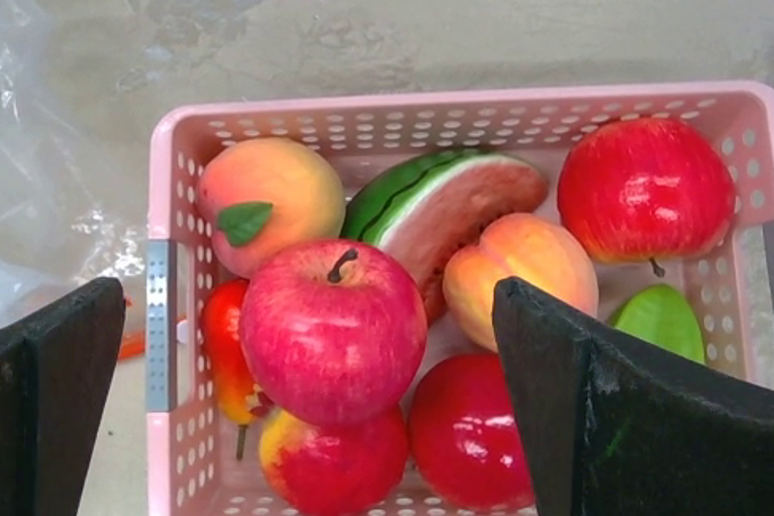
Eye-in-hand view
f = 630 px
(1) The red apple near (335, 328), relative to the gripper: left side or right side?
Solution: right
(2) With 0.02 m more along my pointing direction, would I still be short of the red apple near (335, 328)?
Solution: yes
